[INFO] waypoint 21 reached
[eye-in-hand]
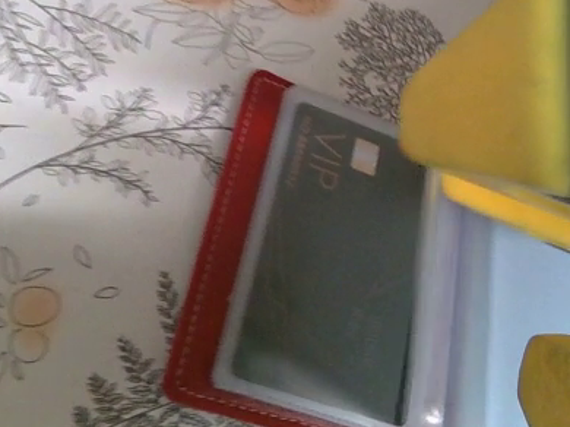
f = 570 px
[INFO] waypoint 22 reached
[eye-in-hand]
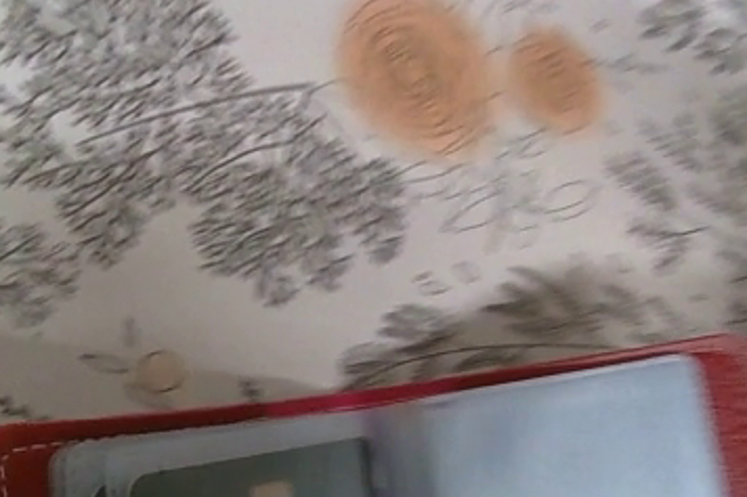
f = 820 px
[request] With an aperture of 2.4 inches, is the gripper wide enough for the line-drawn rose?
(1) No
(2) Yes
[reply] 2
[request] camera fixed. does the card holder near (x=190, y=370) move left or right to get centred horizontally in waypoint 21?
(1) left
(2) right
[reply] 2
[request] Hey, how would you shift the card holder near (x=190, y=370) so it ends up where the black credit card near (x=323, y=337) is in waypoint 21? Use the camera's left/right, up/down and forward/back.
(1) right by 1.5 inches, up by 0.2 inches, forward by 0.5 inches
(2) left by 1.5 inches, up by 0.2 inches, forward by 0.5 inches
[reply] 1
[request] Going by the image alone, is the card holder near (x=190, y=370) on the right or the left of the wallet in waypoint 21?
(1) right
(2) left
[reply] 2
